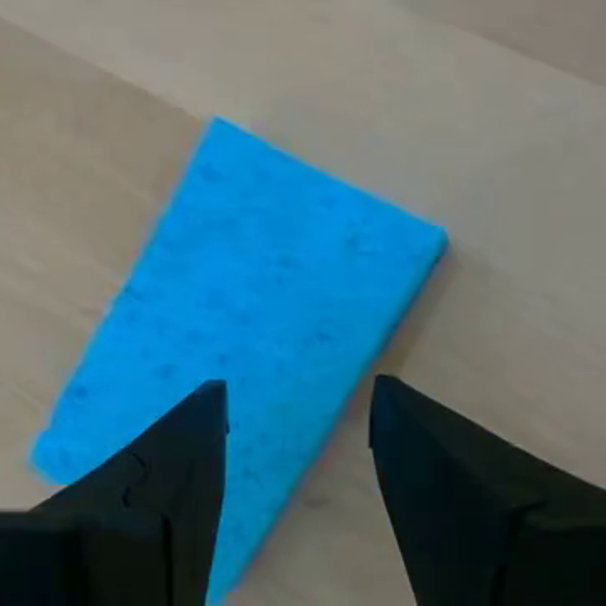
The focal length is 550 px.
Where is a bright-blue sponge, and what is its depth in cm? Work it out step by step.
Location: (281, 270)
Edges: (116, 300), (336, 420)
Size in the image = √((336 − 116)² + (420 − 300)²) = 251 px
True size ≈ 6.2 cm
Depth = focal length × true size / size in the image = 550 × 6.2 / 251 = 13.6 cm
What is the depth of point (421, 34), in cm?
13.2
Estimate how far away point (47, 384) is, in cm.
16.5
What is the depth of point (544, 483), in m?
0.064
